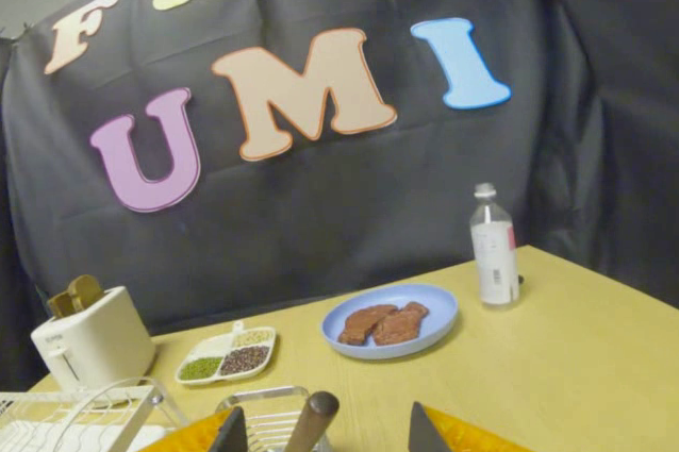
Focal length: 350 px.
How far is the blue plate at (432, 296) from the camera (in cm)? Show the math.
True span ~ 20.0 cm
Edge pixels: (323, 335), (458, 308)
Span in pixels = sqrt((458 - 323)**2 + (335 - 308)**2) = 138 px
Distance = focal length * true span / span in pixels = 350 * 20.0 / 138 = 50.7 cm
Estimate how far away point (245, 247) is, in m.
0.79
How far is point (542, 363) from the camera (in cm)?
32.9
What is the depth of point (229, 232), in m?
0.78
